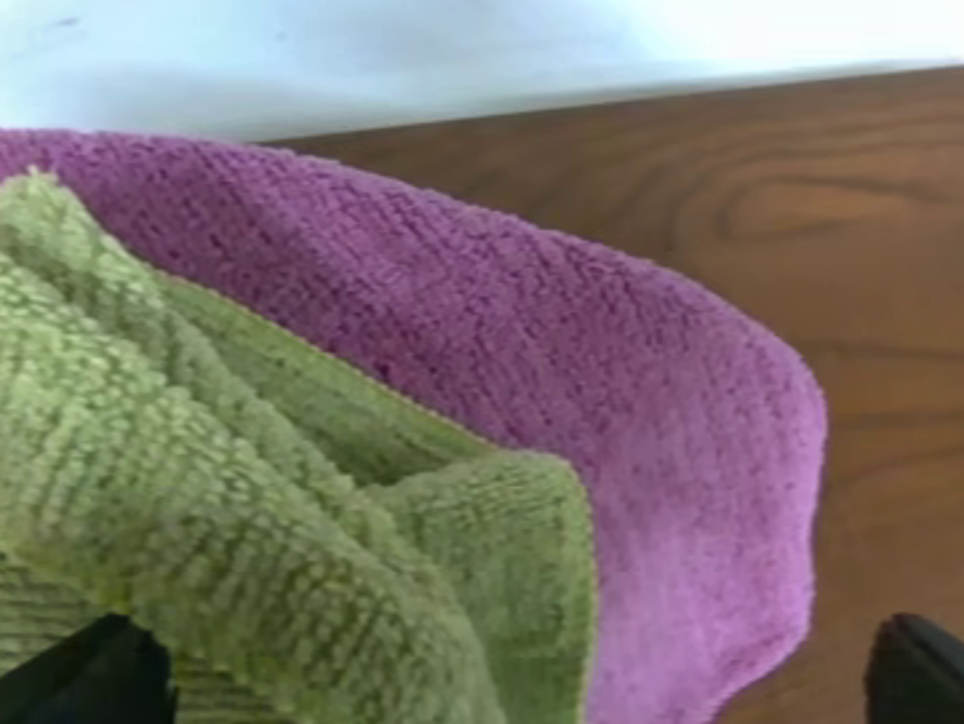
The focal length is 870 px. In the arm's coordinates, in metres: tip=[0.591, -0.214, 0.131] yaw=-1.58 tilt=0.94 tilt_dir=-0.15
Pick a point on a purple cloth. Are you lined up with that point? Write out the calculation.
Purple cloth: pixel (551, 340)
Spot straight below the gripper: (491, 696)
Offset right in the picture ≈ 0.018 m
Offset up in the picture ≈ 0.075 m
Picture right, in the arm's axes = (cos(yaw), sin(yaw)) = (cos(-1.58), sin(-1.58)) = (-0.009, -1.000)
Picture up, in the arm's axes = (-sin(yaw), cos(yaw)) = (1.000, -0.009)
Move = offset right × picture right + offset up × picture up = 0.018 × (-0.009, -1.000) + 0.075 × (1.000, -0.009) = (0.075, -0.019) m
Target = tip + move = (0.591, -0.214) + (0.075, -0.019) = (0.666, -0.233) m
Length of the move = √(0.075² + (-0.019)²) = 0.077 m
Lined up (within 0.02 m)? 0.077 ≥ 0.02, so no
